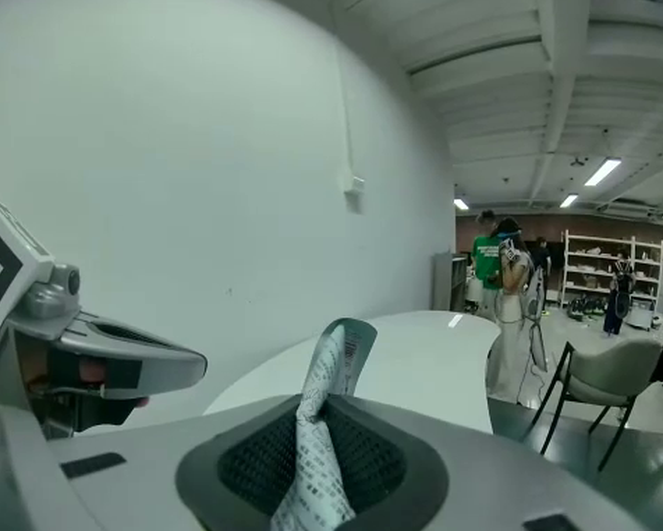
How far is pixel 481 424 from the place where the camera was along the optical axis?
0.283 meters

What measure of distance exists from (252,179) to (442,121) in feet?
8.071

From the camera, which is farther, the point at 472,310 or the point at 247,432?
the point at 472,310

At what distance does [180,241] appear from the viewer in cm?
42.8

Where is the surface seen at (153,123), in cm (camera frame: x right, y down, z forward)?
(-40.8, -35.2, 36.1)

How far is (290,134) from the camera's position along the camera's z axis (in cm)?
64.8

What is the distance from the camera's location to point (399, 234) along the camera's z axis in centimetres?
119.0

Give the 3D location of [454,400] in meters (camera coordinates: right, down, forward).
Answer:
(0.269, 0.279, 0.362)

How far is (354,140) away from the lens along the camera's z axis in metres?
0.889

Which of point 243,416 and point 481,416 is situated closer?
point 243,416

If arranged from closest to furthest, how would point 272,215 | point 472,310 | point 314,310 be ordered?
point 272,215 < point 314,310 < point 472,310

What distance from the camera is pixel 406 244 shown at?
1.257m

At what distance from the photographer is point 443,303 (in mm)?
1568

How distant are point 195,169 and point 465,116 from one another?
2.801 metres

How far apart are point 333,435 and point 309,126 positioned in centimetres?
86.2

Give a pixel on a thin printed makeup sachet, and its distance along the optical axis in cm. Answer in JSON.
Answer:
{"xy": [312, 481], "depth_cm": 6.3}

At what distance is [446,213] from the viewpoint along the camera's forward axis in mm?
1949

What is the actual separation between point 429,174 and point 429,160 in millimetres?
132
